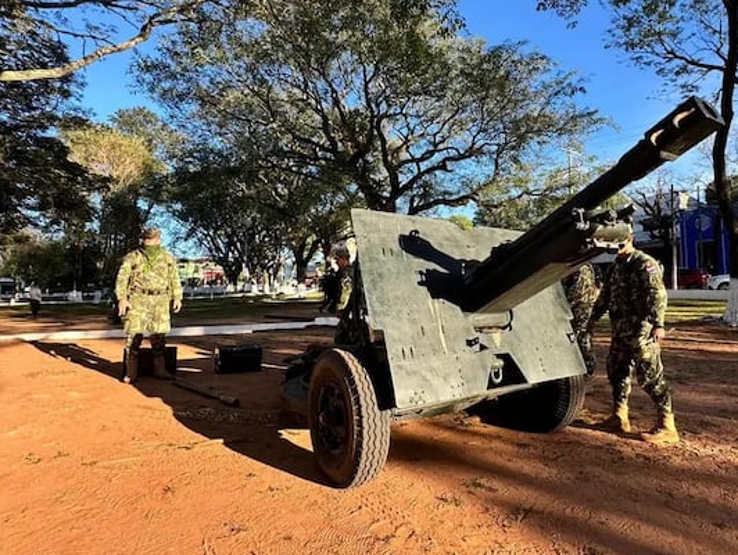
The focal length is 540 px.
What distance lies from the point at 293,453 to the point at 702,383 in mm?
4721

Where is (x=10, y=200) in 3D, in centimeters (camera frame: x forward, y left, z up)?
(1948, 1172, 258)

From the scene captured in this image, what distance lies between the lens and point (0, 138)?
17224 mm

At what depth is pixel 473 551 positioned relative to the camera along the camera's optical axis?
2609 mm

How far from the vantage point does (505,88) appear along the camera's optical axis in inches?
636

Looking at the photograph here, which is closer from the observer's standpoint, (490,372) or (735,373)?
(490,372)

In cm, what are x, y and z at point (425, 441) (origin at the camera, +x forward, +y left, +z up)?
(437, -46, -132)

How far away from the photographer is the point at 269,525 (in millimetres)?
2982

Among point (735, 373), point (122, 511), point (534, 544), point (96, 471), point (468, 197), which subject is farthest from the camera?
point (468, 197)

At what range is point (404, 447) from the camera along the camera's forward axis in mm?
4256

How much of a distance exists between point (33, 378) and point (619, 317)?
6184 mm

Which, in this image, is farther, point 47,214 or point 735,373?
point 47,214

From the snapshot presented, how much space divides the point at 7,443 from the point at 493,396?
11.8ft

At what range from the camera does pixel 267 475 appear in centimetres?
373

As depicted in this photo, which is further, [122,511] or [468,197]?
[468,197]

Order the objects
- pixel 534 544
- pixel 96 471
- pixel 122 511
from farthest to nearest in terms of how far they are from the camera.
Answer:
pixel 96 471 > pixel 122 511 > pixel 534 544

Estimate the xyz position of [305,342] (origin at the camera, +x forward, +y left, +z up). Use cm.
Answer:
(1059, 116, -122)

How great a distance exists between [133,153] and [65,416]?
29.4 m

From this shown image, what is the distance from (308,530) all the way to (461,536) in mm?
790

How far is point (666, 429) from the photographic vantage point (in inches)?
161

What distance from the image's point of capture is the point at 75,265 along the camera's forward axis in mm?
40744

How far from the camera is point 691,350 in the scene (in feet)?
26.8

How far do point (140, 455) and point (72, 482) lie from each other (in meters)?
0.51
